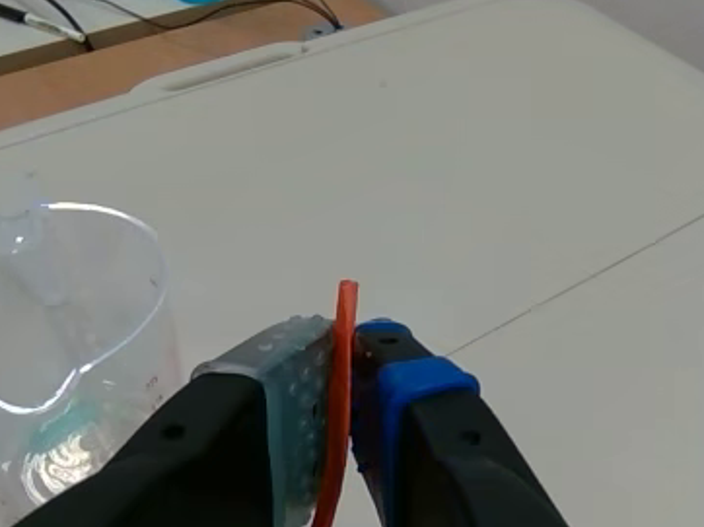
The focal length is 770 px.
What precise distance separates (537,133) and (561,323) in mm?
156

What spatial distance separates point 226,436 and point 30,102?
2.855 feet

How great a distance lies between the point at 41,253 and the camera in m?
0.295

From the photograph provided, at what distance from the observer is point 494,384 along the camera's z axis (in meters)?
0.339

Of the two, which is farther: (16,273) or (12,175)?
(12,175)

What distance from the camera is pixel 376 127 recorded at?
0.472 m

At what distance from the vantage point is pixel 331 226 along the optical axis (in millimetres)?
410

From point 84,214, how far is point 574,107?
1.084ft

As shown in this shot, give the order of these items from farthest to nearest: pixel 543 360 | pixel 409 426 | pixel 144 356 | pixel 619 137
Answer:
pixel 619 137 → pixel 543 360 → pixel 144 356 → pixel 409 426

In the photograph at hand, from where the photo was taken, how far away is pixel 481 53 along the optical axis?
0.538 meters

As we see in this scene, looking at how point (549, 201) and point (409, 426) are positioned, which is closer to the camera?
point (409, 426)

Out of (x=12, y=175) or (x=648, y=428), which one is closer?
(x=648, y=428)

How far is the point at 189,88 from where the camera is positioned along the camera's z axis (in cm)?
49.0

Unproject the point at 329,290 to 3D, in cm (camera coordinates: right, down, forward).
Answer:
(-1.0, 1.4, 37.7)

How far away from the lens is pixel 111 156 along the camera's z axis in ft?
1.451

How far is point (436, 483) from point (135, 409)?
0.195 metres

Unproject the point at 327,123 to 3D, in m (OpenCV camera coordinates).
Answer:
(-0.014, -0.084, 0.473)

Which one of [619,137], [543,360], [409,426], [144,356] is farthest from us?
[619,137]

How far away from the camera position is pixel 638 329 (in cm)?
36.4

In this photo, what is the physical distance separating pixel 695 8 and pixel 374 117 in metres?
0.351

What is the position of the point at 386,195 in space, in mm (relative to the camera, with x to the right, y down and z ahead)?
(20, -37, 429)

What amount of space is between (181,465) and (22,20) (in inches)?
39.86

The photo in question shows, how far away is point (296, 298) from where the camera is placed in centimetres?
37.3
